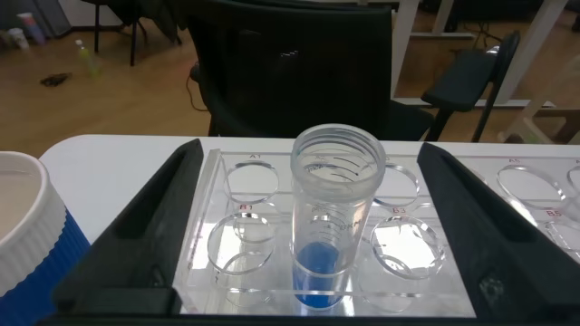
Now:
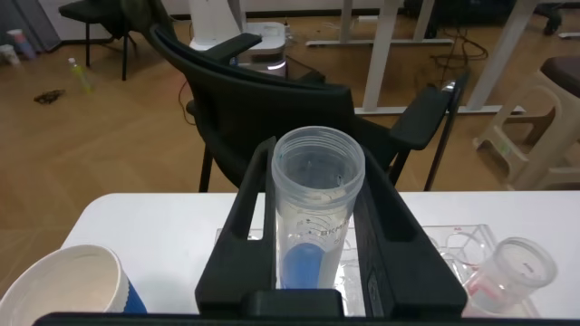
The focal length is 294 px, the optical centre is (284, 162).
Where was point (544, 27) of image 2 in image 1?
[572, 23]
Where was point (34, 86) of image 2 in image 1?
[41, 69]
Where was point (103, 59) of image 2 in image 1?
[112, 45]
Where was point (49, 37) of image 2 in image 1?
[59, 22]
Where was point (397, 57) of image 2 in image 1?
[415, 50]
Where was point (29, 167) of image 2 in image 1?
[29, 148]
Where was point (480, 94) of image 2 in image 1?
[508, 85]
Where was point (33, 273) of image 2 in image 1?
out of view
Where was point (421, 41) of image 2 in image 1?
[441, 34]
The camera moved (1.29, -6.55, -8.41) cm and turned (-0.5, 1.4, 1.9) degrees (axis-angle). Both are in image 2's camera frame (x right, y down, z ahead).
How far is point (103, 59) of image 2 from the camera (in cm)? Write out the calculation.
Match in image 1: (112, 45)
Lens distortion: small
Corrected for the turn = (112, 45) rotated by (0.5, -1.4, -1.9) degrees = (98, 46)
Parallax in y = 46 - 59 = -13 px
Pixels from centre = 46 - 162 = -116 px
Depth = (focal length * move down - pixels from centre * move ahead) / parallax = (294 * (-6.55) - (-116) * (-8.41)) / (-13) = (-1925.7 - 975.56) / (-13) = -2901.26 / (-13) = 223.2 cm
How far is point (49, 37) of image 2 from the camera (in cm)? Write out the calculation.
Match in image 1: (59, 22)
Lens distortion: small
Corrected for the turn = (59, 22) rotated by (0.5, -1.4, -1.9) degrees = (42, 24)
Parallax in y = 24 - 37 = -13 px
Pixels from centre = 24 - 162 = -138 px
Depth = (focal length * move down - pixels from centre * move ahead) / parallax = (294 * (-6.55) - (-138) * (-8.41)) / (-13) = (-1925.7 - 1160.58) / (-13) = -3086.28 / (-13) = 237.4 cm
